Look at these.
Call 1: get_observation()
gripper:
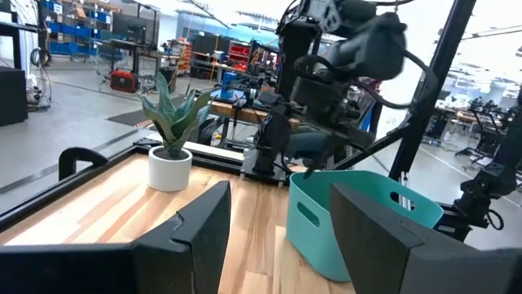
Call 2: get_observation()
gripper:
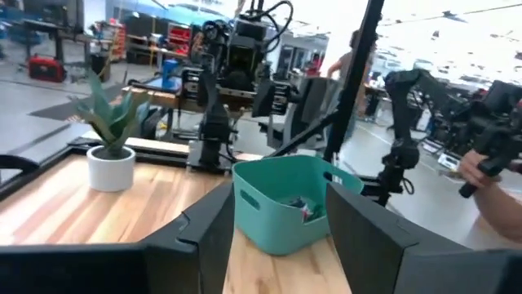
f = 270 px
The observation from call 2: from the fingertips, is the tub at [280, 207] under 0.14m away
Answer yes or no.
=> no
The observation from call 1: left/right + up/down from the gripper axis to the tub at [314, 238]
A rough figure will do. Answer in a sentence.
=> The horizontal and vertical correction to target the tub at [314, 238] is 0.07m to the right and 0.23m down.
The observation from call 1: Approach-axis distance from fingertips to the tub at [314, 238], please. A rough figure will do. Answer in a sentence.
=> In the gripper's forward direction, the gap from the tips to the tub at [314, 238] measures 0.26m.
